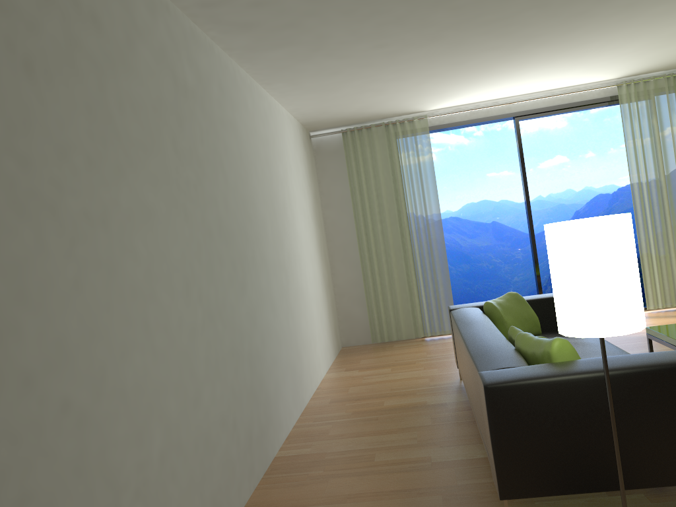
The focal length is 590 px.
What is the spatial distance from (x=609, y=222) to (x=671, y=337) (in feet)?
8.02

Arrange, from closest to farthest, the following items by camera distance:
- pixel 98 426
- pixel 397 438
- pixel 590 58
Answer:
pixel 98 426
pixel 397 438
pixel 590 58

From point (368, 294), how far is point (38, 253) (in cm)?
549

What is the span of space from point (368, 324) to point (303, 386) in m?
2.44

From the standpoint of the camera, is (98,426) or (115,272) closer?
(98,426)

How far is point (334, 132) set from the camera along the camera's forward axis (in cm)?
693

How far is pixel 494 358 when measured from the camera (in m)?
2.81

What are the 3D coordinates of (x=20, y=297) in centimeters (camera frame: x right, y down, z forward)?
(-85, 12, 157)

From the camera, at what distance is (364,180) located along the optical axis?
693 cm

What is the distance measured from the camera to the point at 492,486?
9.35 feet

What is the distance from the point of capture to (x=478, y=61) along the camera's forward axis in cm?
497

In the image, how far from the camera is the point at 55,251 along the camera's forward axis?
1751 millimetres

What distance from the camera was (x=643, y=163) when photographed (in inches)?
256

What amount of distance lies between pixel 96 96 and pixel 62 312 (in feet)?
2.75

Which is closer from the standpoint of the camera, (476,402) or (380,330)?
(476,402)

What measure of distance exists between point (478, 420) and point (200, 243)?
5.60 ft

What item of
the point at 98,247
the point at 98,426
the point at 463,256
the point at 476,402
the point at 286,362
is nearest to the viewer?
the point at 98,426

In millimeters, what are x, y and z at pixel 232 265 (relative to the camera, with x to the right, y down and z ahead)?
(-613, 71, 3389)

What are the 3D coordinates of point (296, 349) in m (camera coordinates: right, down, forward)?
(-0.33, 0.77, 4.72)

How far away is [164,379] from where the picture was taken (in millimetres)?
2342

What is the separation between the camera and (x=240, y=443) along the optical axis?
3112 mm

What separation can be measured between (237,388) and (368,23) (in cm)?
238

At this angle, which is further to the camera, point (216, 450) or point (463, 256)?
point (463, 256)
